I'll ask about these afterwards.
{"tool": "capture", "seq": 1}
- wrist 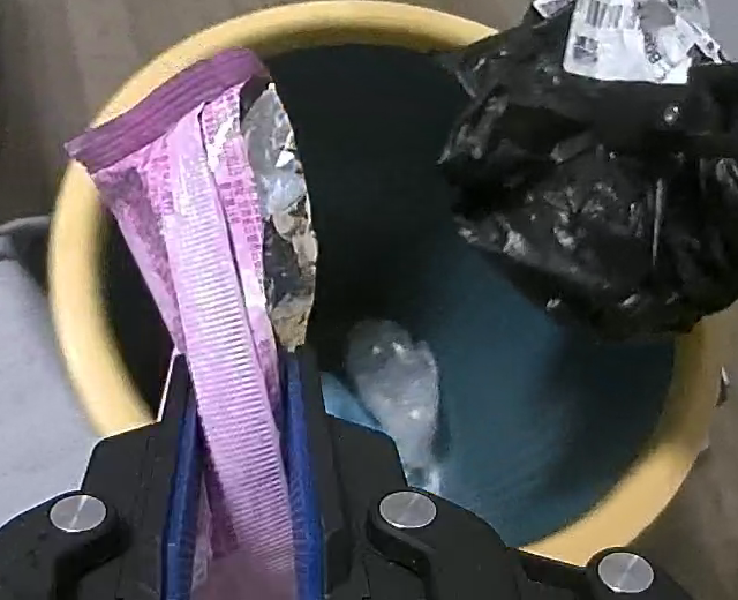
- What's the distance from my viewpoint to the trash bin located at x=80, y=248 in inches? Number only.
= 8.6
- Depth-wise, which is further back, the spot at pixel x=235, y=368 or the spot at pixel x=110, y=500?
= spot at pixel x=235, y=368
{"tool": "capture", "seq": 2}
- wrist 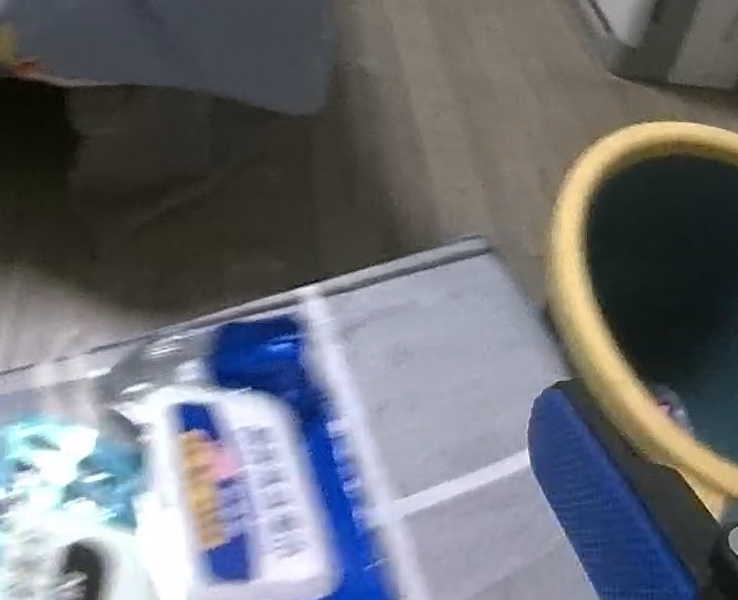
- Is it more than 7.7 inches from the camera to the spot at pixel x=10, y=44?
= yes
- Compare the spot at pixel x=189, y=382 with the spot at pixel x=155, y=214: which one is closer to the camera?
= spot at pixel x=189, y=382
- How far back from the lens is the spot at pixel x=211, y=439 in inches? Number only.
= 10.4
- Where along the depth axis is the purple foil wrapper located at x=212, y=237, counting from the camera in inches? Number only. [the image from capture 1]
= 4.7
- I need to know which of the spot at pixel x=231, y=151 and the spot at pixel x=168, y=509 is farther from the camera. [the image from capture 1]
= spot at pixel x=231, y=151
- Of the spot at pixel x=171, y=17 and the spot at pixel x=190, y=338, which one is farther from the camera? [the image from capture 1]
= spot at pixel x=171, y=17
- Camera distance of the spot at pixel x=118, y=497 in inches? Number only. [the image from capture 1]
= 3.2
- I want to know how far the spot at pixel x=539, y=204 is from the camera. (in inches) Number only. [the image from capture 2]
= 29.1
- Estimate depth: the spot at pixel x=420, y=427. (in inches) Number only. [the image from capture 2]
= 12.5
